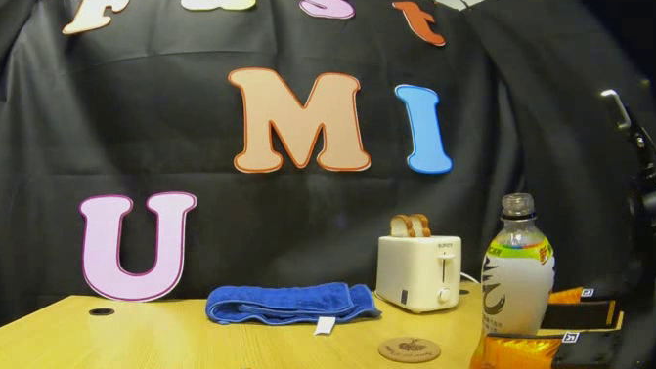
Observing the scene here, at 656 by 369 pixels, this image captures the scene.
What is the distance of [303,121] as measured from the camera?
809 mm

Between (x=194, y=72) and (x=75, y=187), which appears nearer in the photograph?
(x=75, y=187)

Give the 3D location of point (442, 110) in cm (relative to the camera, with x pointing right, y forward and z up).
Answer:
(38.0, 93.2, 26.8)

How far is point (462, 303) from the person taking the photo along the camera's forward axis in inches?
25.10

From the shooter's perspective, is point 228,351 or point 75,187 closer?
point 228,351

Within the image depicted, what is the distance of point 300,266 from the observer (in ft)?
2.44

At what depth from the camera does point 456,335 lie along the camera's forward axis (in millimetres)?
430

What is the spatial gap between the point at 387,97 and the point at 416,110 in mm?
98

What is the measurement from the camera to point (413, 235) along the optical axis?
2.222ft

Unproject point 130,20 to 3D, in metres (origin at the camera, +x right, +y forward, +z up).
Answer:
(-0.532, 0.721, 0.633)

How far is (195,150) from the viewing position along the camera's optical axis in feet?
2.34

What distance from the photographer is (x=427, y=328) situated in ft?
1.56

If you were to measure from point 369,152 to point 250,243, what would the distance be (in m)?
0.42

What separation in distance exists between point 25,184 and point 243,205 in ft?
1.84

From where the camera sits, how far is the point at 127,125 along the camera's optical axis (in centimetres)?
66.4

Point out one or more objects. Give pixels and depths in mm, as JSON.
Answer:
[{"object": "white toaster", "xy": [418, 270], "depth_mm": 585}, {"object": "round brown coaster", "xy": [409, 349], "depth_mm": 375}]

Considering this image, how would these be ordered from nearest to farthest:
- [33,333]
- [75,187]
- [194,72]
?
[33,333] → [75,187] → [194,72]

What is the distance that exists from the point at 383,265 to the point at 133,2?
1.18 meters
